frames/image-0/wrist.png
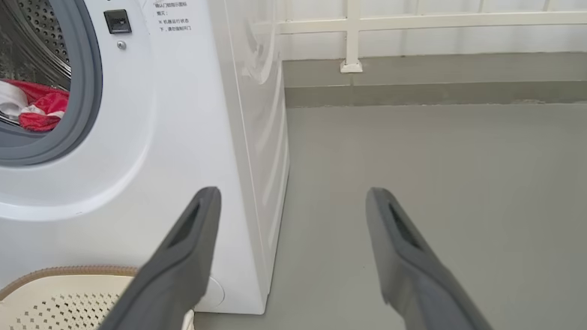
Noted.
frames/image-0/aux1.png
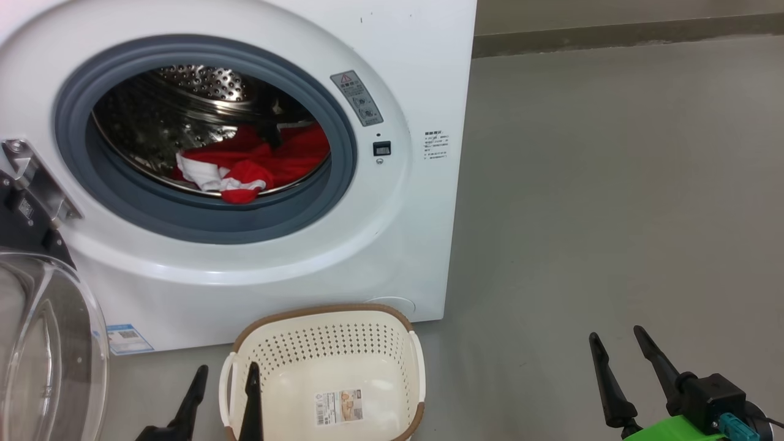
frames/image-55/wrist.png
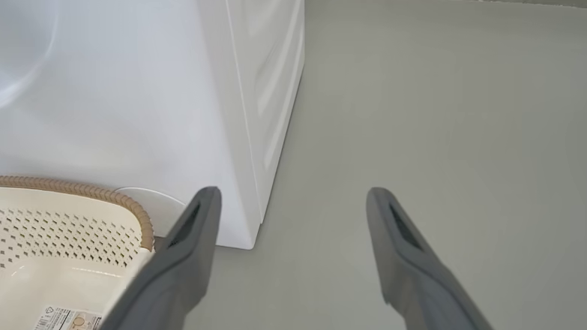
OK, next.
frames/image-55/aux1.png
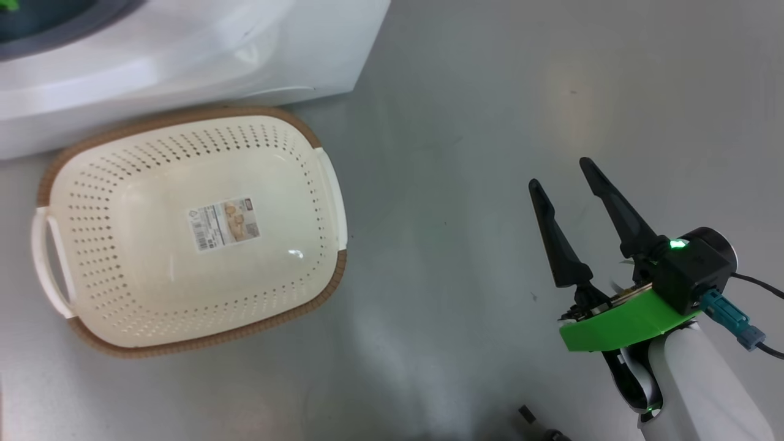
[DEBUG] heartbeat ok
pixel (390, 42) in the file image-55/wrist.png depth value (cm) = 76.9
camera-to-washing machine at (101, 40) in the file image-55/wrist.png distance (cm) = 23.5
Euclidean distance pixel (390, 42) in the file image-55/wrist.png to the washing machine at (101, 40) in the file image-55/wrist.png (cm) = 65.2
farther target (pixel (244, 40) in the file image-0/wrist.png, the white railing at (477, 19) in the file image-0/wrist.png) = white railing at (477, 19) in the file image-0/wrist.png
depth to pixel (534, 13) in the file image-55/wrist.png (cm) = 83.8
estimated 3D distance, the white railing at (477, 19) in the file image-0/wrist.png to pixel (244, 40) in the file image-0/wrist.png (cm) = 95.1
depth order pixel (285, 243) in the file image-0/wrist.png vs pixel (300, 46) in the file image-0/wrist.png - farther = pixel (300, 46) in the file image-0/wrist.png
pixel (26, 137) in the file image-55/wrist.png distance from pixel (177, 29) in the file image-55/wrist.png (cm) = 23.1
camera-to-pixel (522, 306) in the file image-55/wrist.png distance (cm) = 42.6
